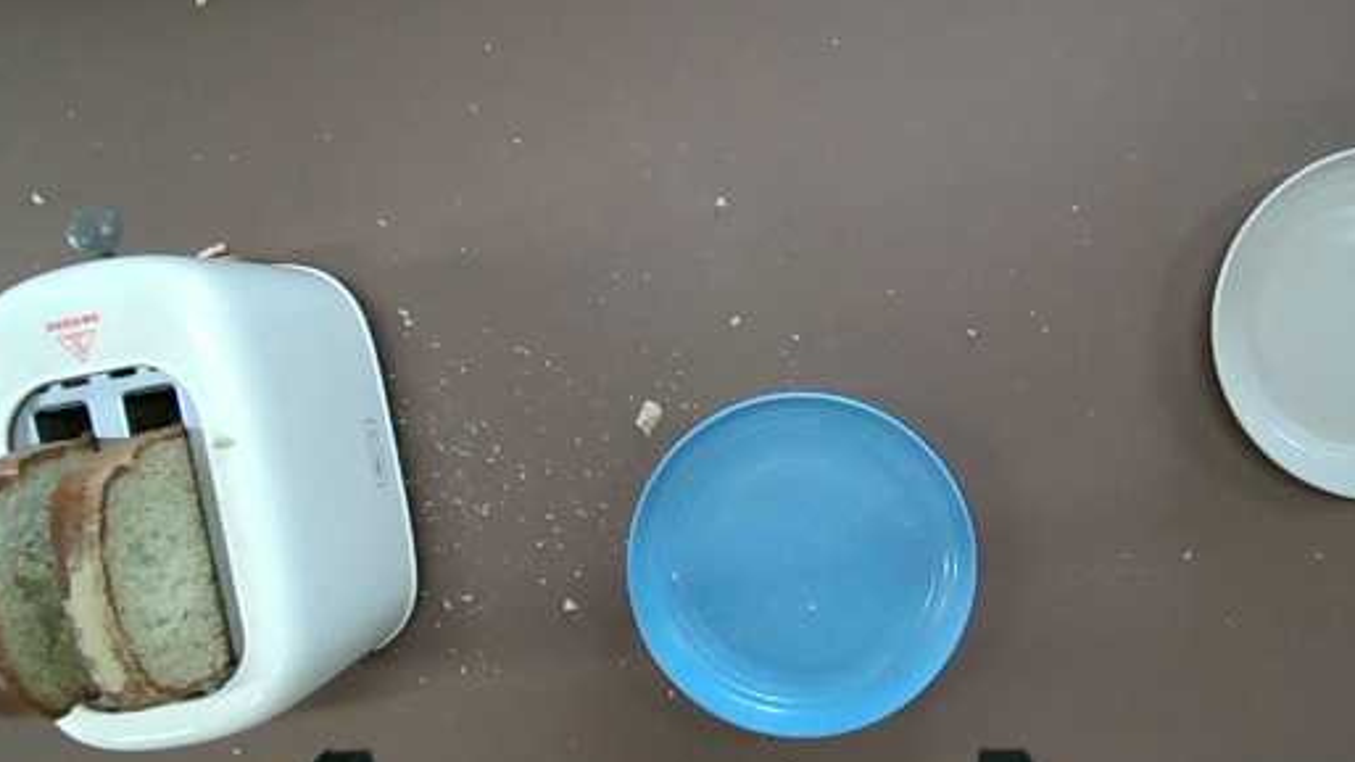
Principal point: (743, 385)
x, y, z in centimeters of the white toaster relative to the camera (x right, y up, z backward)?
(-22.3, 1.4, -45.9)
